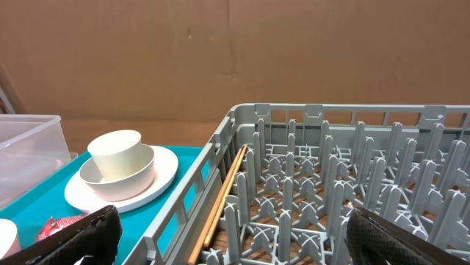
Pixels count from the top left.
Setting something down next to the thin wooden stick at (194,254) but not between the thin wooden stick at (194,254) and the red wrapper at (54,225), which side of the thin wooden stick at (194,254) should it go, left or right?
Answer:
Right
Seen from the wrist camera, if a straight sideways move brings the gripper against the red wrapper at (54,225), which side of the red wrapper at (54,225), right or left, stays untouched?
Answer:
Left
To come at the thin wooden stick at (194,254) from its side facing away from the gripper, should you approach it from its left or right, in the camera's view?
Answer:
Left
